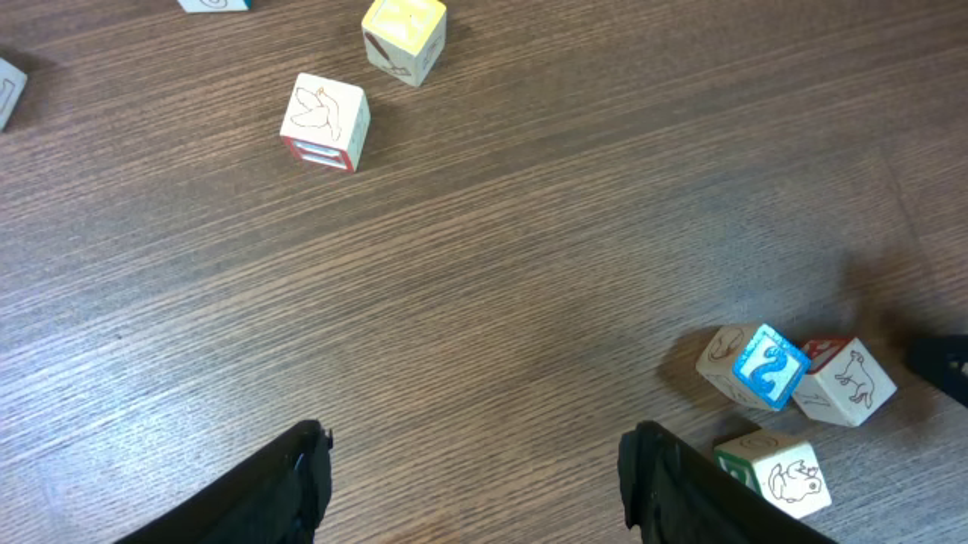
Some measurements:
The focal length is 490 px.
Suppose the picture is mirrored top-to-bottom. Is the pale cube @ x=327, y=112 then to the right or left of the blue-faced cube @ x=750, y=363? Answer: Left
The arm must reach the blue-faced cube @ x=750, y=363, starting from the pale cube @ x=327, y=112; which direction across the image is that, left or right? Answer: Right
